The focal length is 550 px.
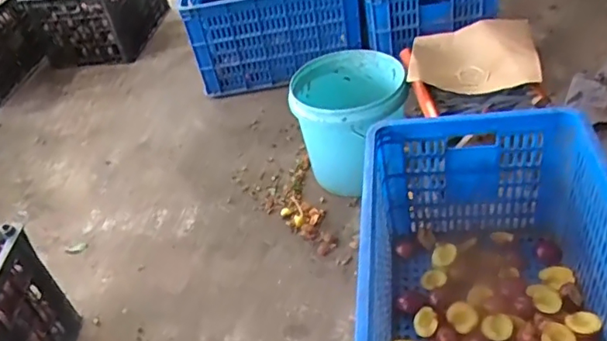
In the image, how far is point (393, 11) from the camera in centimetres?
144.5

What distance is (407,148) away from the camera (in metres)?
1.032

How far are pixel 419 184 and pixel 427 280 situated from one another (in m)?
0.190

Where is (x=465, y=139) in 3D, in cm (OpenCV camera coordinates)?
(29.8, -5.6, 100.1)

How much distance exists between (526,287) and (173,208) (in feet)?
2.850

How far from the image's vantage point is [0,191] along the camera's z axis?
1500 mm

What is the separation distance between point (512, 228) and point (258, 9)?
3.016ft

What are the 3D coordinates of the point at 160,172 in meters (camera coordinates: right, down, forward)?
(-0.403, 0.005, 1.542)

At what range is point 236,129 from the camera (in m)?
1.605

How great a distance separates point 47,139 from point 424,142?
127.1cm

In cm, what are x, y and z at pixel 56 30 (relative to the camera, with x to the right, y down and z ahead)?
(-86.5, -49.1, 193.2)

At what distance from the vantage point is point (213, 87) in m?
1.723

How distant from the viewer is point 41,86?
1.992 m

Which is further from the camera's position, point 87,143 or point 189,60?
point 189,60

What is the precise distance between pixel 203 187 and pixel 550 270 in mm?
877

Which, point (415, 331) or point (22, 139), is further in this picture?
point (22, 139)

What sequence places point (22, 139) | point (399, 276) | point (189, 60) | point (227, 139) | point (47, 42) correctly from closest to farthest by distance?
point (399, 276) → point (227, 139) → point (22, 139) → point (47, 42) → point (189, 60)

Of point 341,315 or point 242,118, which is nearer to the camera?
point 341,315

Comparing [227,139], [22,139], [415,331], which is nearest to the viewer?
[415,331]

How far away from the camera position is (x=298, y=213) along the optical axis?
1.302m

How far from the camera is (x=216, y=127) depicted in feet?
5.330

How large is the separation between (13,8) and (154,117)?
0.695 m

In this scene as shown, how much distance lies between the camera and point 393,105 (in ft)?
3.799
